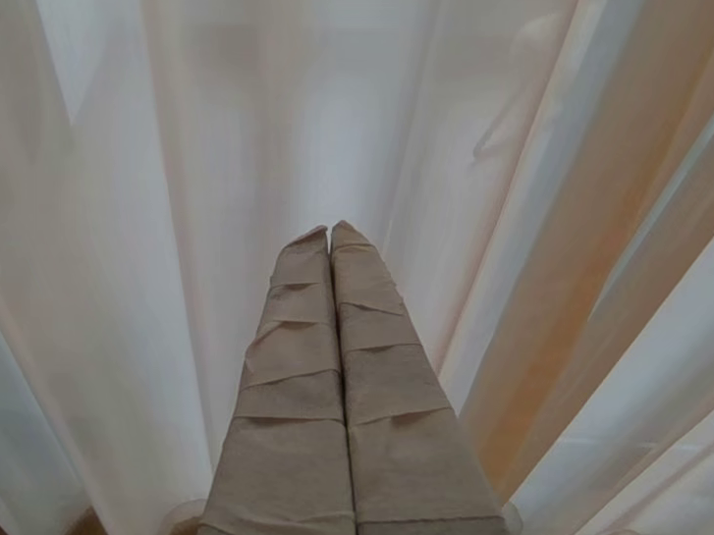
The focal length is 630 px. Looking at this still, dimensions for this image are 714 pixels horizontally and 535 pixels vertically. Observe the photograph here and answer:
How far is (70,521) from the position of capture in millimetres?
1056

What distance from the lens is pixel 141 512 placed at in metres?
0.981

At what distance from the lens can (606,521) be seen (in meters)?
1.097

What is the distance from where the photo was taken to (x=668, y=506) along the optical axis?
1027mm

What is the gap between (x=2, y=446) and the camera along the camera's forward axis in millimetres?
907
